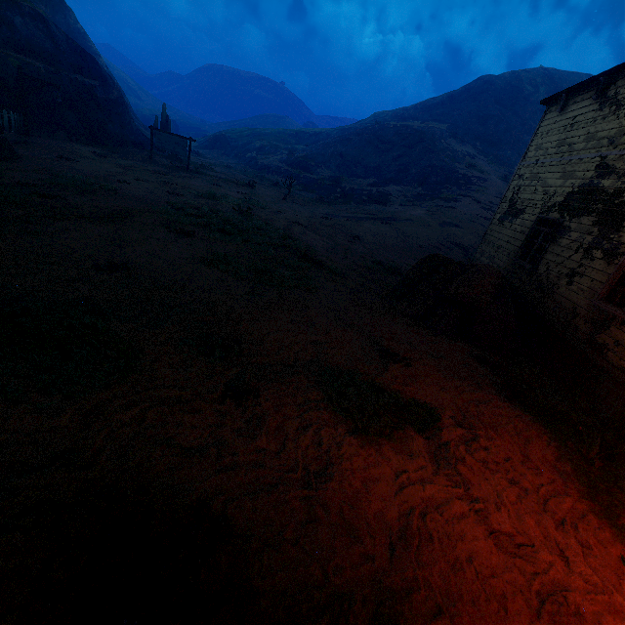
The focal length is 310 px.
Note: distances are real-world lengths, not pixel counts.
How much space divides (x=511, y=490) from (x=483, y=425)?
3.87ft

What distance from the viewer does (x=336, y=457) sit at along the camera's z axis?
11.8 feet

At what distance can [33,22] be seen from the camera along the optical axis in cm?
2047

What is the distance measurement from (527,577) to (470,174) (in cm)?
3411

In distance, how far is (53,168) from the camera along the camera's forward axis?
12039mm

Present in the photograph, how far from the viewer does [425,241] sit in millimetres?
18906

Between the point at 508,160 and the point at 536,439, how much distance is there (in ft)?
136

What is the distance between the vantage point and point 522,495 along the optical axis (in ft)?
12.6

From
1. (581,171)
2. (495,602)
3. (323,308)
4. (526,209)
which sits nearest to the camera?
(495,602)

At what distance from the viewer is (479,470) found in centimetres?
403

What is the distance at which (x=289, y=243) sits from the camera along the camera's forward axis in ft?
38.8

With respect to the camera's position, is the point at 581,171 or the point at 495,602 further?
the point at 581,171

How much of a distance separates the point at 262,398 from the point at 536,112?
181 ft

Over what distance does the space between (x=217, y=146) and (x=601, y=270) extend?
5454 centimetres

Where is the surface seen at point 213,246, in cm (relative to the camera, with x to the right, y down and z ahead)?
(-293, -195, 924)

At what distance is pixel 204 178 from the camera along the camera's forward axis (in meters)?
22.0

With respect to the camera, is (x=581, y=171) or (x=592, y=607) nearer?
(x=592, y=607)

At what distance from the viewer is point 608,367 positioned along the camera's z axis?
19.4ft

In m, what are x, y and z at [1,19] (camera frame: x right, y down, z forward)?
(-18.76, -17.70, 18.84)

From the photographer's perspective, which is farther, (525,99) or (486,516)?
(525,99)

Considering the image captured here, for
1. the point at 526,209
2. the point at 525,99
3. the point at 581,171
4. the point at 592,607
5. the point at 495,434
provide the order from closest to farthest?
the point at 592,607
the point at 495,434
the point at 581,171
the point at 526,209
the point at 525,99

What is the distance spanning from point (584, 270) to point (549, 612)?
727 centimetres

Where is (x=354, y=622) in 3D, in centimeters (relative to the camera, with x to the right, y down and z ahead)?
(31, 228, 230)
